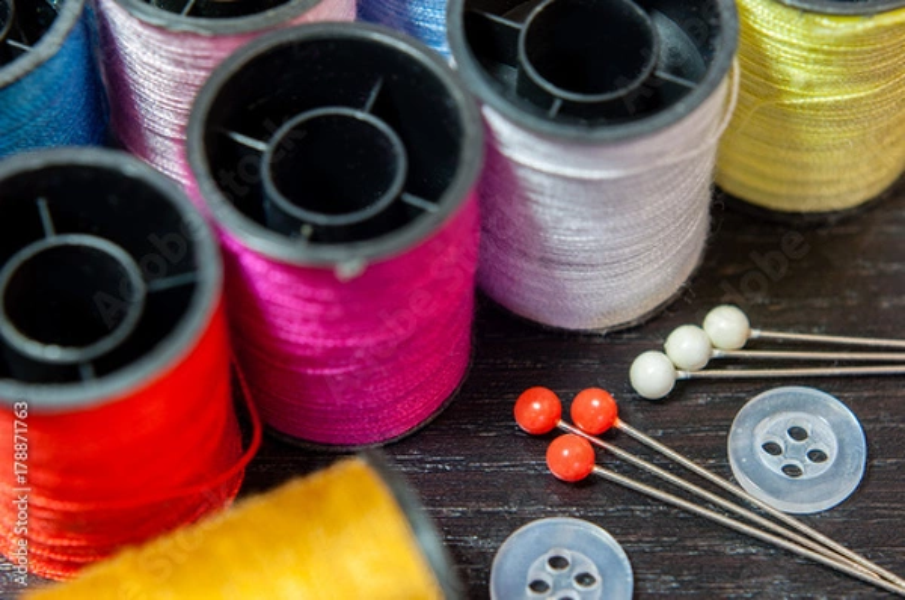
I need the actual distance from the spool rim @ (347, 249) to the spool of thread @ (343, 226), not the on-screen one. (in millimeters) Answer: Approx. 6 mm
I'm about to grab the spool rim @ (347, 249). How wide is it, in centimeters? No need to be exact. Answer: Approx. 2 cm
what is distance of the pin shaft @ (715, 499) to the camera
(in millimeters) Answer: Approx. 171 mm
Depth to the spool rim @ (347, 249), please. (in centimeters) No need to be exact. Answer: Approx. 15 cm
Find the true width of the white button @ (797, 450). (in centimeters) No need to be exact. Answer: Approx. 1 cm
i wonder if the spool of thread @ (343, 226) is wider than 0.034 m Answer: No
